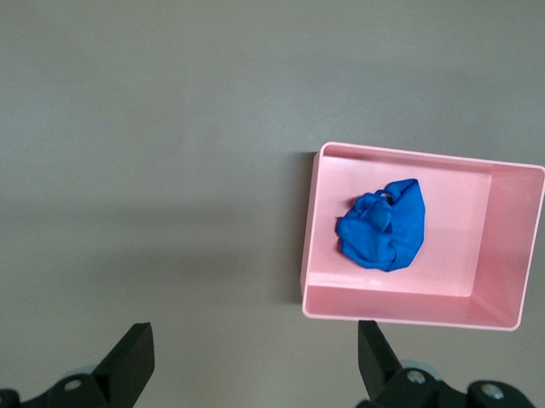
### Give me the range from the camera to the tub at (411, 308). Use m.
0.546 meters.

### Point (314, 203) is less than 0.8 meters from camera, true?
Yes.

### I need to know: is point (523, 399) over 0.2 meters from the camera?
No.

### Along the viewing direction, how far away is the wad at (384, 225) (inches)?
20.4 inches.

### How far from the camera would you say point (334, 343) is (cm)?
59.7 centimeters.

